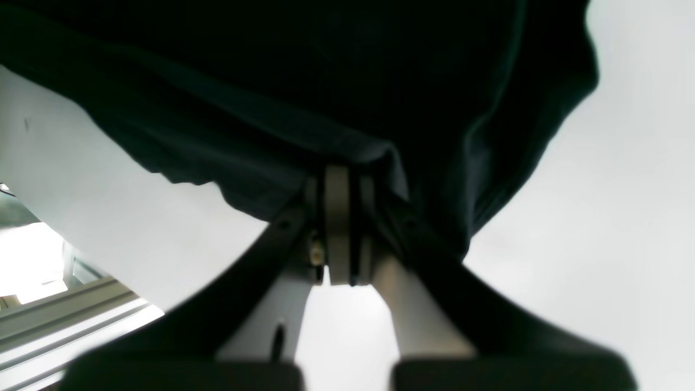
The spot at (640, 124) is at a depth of 143 mm.
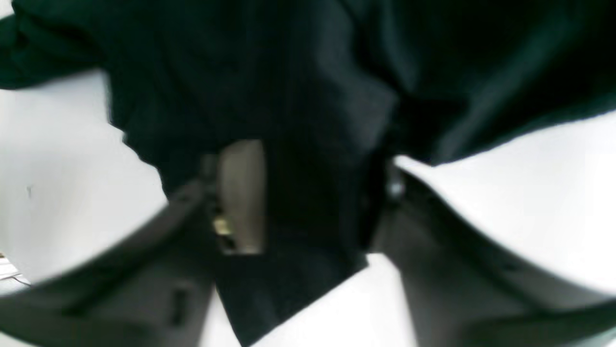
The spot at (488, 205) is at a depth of 115 mm.
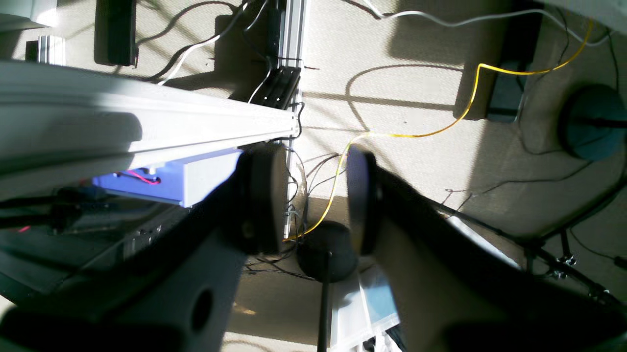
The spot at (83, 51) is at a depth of 379 mm.
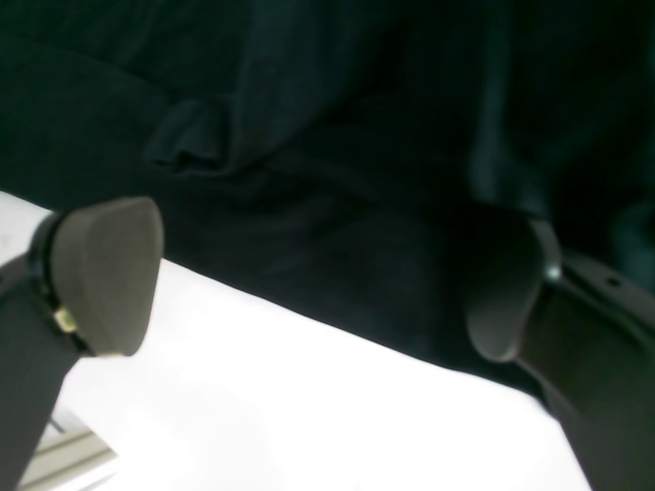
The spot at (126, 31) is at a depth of 252 mm.
